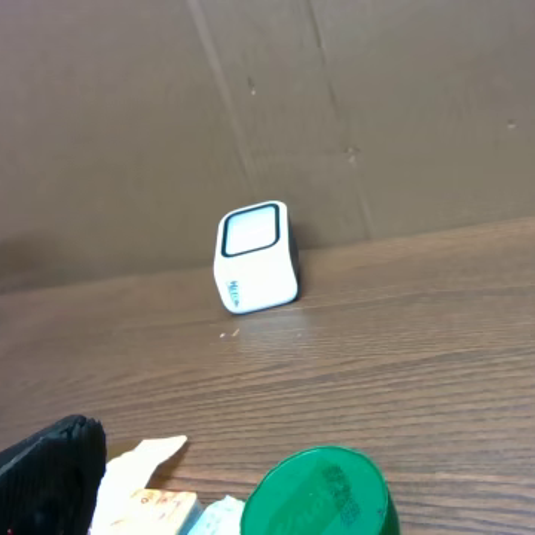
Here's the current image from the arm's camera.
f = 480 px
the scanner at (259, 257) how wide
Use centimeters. Roughly 9.5 cm.
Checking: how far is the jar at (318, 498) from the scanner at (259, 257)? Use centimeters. Around 35.3 cm.
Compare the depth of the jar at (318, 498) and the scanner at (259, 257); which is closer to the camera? That's the jar.
